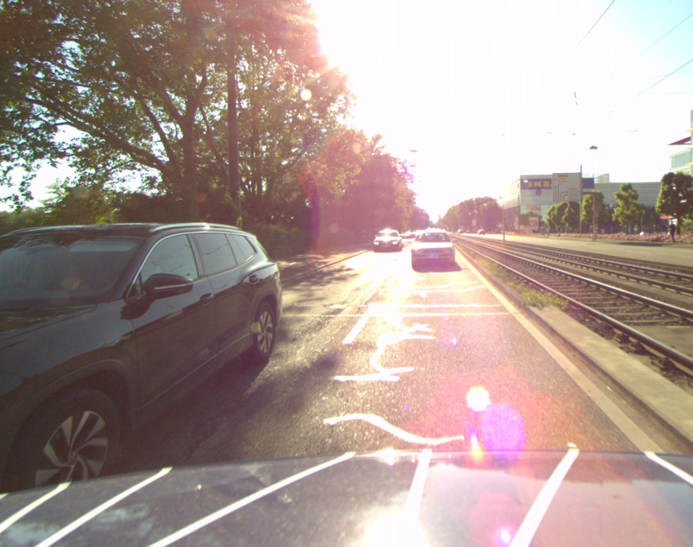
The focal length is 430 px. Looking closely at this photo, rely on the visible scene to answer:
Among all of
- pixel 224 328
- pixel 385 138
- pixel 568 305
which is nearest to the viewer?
pixel 224 328

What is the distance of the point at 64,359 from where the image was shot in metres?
2.77

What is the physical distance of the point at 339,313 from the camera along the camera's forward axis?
9.08 m

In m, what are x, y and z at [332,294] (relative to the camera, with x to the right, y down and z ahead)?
(-0.22, 0.52, 11.38)

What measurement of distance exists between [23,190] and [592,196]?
6003 centimetres

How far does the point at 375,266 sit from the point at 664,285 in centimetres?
1106

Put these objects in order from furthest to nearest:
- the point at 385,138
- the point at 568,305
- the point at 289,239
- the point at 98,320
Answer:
the point at 385,138 → the point at 289,239 → the point at 568,305 → the point at 98,320

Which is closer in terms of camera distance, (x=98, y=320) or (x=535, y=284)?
(x=98, y=320)

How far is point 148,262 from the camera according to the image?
3725mm

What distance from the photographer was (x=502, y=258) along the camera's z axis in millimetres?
22405

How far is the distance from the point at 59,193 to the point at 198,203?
11.4 meters

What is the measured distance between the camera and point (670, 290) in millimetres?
10366

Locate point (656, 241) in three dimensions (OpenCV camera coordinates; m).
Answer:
(27.52, -2.65, 33.95)

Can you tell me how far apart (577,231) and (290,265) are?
57.7m

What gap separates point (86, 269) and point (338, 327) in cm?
451

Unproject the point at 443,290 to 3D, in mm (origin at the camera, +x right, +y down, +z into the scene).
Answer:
(2616, 436, 11078)

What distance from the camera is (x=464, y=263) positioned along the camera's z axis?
17640mm

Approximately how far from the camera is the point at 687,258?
17959 millimetres

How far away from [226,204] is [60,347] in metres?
17.4

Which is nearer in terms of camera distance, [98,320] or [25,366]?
[25,366]

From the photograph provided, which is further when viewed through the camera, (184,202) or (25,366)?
(184,202)

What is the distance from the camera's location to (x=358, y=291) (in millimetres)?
12006

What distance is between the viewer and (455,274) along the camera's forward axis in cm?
1433
